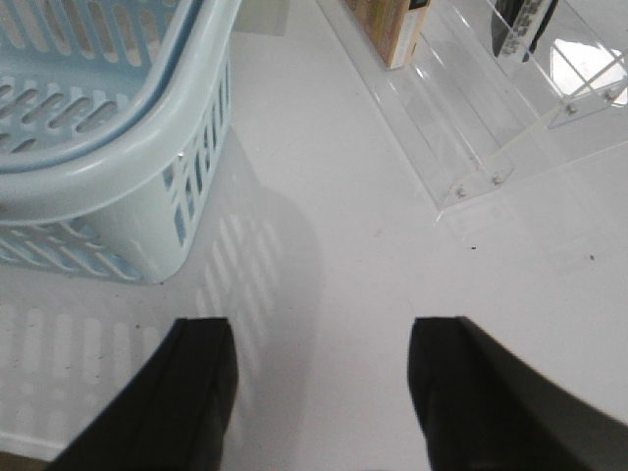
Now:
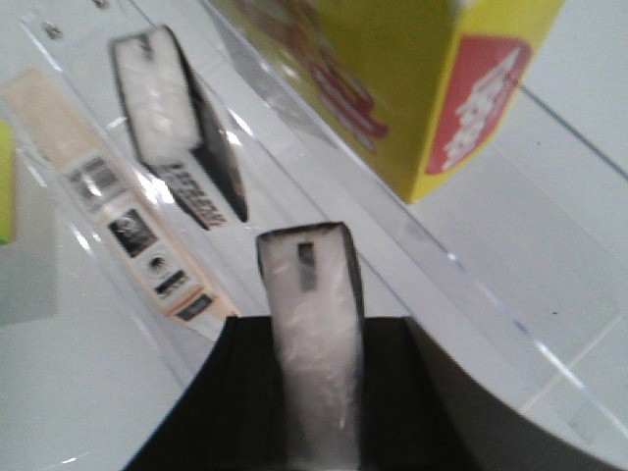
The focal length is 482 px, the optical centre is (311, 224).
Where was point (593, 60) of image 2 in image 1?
out of view
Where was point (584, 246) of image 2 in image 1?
out of view
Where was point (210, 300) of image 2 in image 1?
[423, 5]
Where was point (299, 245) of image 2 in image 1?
moved
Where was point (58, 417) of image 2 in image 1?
[276, 88]
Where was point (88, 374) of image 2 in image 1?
[300, 72]
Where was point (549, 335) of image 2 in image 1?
[613, 127]
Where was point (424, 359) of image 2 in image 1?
on the gripper
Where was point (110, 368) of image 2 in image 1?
[314, 73]
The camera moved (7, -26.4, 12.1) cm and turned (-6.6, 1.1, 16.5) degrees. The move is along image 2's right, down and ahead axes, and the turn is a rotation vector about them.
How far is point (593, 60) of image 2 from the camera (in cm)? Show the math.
Same point in image 1: out of view, so can't triangulate
Depth: about 34.6 cm
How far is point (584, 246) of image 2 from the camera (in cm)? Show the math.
Same point in image 1: out of view, so can't triangulate
Depth: about 30.2 cm
